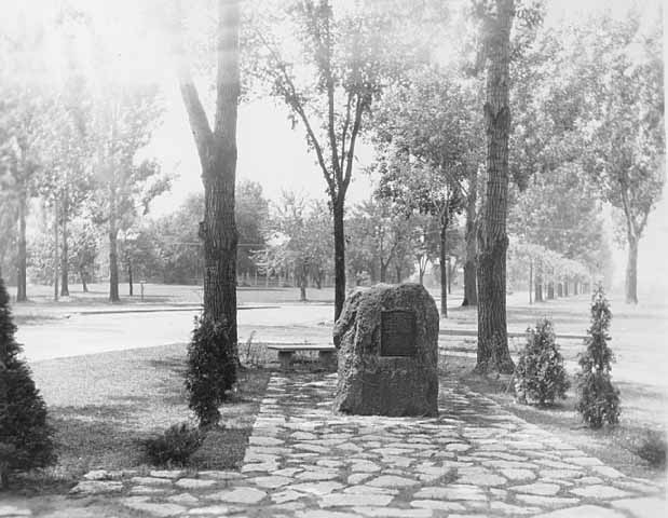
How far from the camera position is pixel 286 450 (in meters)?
6.30

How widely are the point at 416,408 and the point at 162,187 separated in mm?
4828

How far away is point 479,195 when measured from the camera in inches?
812

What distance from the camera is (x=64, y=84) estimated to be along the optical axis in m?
7.76

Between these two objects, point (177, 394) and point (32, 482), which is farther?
point (177, 394)

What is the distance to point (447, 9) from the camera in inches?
468

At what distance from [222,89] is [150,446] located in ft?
22.9

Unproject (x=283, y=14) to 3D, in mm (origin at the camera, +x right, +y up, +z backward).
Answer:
(-1050, 5059, -14938)

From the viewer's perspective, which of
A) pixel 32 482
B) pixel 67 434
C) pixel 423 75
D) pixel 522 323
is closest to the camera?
pixel 32 482

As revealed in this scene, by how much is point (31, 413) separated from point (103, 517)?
1004mm

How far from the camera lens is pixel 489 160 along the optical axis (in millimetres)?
11469

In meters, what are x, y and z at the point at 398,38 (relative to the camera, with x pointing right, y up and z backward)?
(1.35, 4.61, -15.06)

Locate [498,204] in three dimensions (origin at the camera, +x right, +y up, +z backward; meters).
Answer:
(2.60, 0.86, -11.43)

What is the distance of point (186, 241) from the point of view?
11.5m

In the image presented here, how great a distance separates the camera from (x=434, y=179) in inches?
742

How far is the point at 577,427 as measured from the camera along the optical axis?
7.51m

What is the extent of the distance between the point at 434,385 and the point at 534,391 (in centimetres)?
159

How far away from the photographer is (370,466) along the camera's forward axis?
5.68 metres

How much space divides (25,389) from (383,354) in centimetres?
418

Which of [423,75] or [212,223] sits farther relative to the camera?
[423,75]

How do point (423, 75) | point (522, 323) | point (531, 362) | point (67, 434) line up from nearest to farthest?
point (67, 434)
point (531, 362)
point (423, 75)
point (522, 323)

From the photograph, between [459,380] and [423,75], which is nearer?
[459,380]

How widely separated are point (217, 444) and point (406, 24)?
34.0ft
